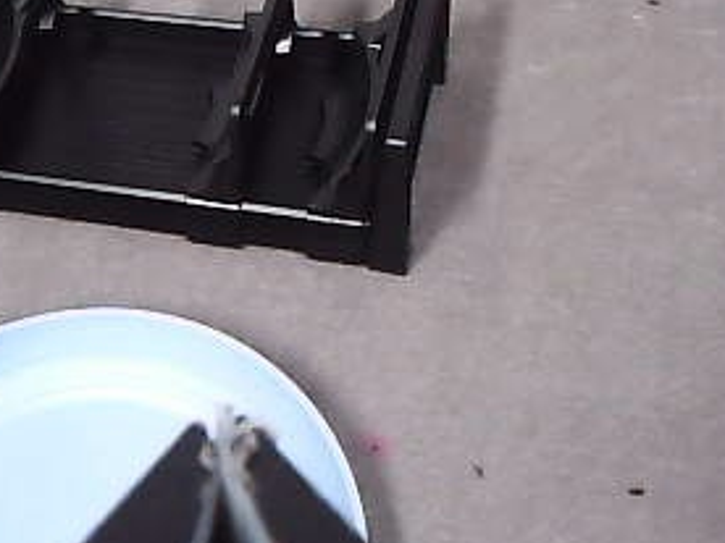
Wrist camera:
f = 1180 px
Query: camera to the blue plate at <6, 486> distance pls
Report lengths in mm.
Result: Roughly 425 millimeters.
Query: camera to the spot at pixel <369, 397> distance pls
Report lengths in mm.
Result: Roughly 444 millimeters.
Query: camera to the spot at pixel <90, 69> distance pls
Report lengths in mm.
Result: Roughly 532 millimeters.
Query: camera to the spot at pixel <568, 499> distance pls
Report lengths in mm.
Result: Roughly 419 millimeters.
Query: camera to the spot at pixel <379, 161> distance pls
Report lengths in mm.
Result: Roughly 436 millimeters.
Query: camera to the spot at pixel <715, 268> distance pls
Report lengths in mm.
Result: Roughly 471 millimeters.
